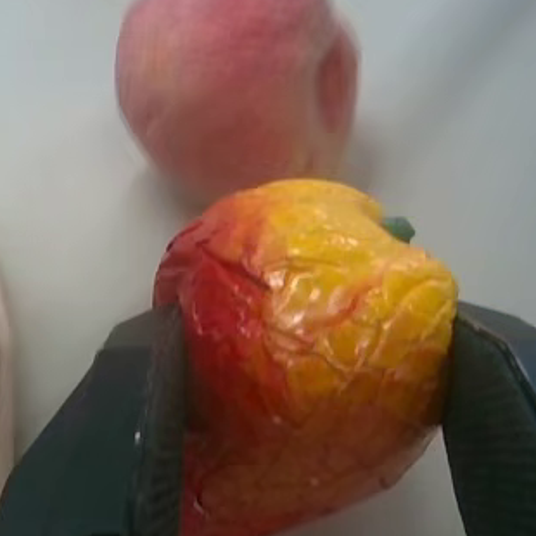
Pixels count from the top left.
The breadth of the fruit is about 3.4 centimeters.
In this image, the depth of the fruit is roughly 8.4 centimeters.
A ruler laid along the fruit would read about 4.9 centimeters.
